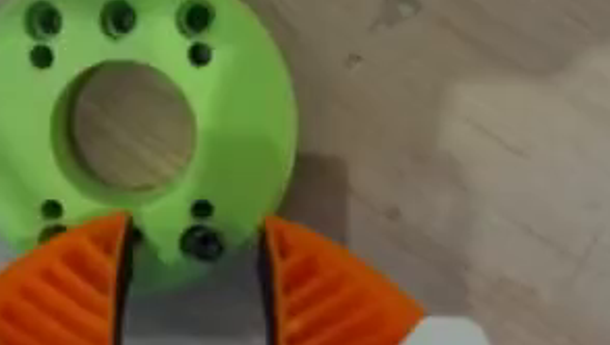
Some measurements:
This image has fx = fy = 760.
Q1. Depth reading at the green disc at [123, 121]? Round it.
A1. About 21 centimetres.

Q2. Tell me how far into the scene the point at [480, 319] sits, measured from the camera. Round it.
A2. About 24 centimetres.

Q3. Give the depth of the point at [237, 314] relative to the camera. Round it.
A3. About 23 centimetres.

Q4. Which sits further from the lens, the point at [173, 11] or the point at [416, 59]?
A4. The point at [416, 59].

Q5. dist the point at [584, 69] to the green disc at [123, 121]? Round it.
A5. About 13 centimetres.

Q6. From where this photo was taken, how far away is the point at [386, 61]? Round it.
A6. About 22 centimetres.

